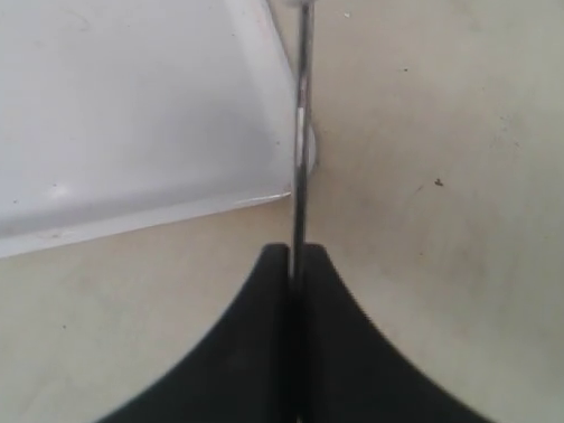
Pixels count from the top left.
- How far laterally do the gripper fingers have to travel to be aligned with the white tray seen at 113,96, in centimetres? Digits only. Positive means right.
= -8.1
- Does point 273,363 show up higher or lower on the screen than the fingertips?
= lower
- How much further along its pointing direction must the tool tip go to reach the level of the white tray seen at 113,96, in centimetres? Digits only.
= 13.7
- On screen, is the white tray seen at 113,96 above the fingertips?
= yes
